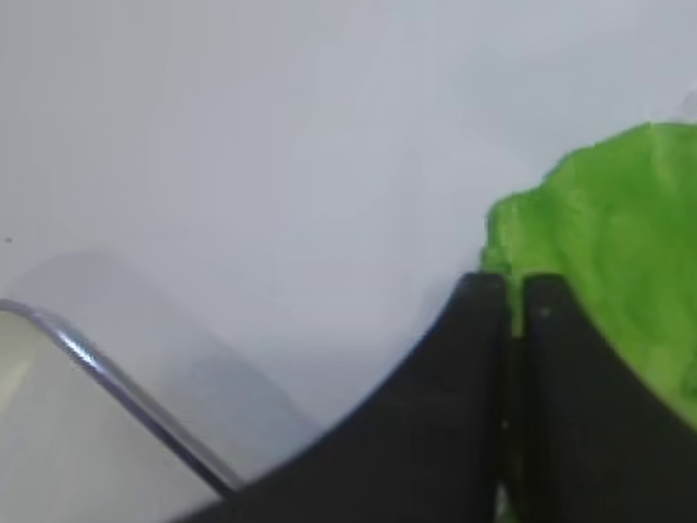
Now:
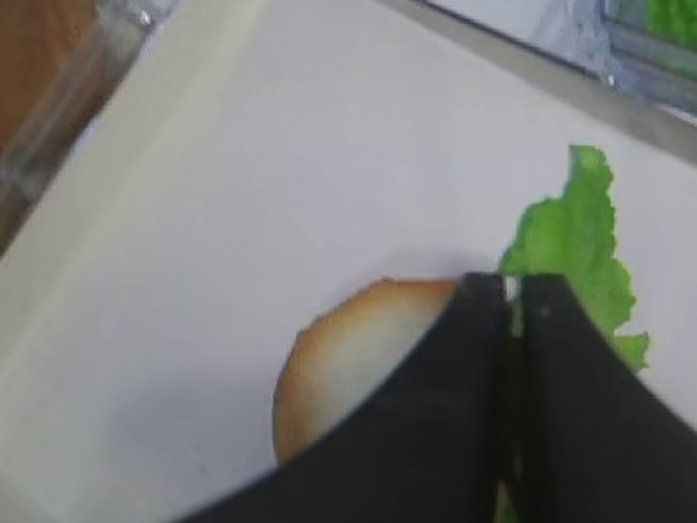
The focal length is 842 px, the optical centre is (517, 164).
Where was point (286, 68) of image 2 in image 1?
[31, 510]
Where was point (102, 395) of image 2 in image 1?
out of view
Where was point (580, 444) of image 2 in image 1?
on the gripper
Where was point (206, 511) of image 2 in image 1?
on the gripper
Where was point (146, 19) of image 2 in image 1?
out of view
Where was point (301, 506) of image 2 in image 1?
on the gripper
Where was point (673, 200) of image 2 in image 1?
out of view
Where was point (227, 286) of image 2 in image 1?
out of view
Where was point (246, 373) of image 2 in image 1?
out of view
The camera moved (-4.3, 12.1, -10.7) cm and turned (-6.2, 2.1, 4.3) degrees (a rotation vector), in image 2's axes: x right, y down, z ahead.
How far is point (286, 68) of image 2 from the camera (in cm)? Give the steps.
Match in image 1: (31, 510)
Lens distortion: small
Corrected for the turn = (31, 510) rotated by (6.2, -2.1, -4.3) degrees = (33, 449)
Shift in y = 449 - 68 = 381 px
Pixels from centre = 449 - 164 = 285 px
Depth = (focal length * move down - pixels from centre * move ahead) / shift = (842 * 12.1 - 285 * (-10.7)) / 381 = (10188.2 - (-3049.5)) / 381 = 13237.7 / 381 = 34.7 cm
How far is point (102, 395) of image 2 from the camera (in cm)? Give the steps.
Match in image 1: out of view, so can't triangulate
Depth by eye ≈ 32.7 cm
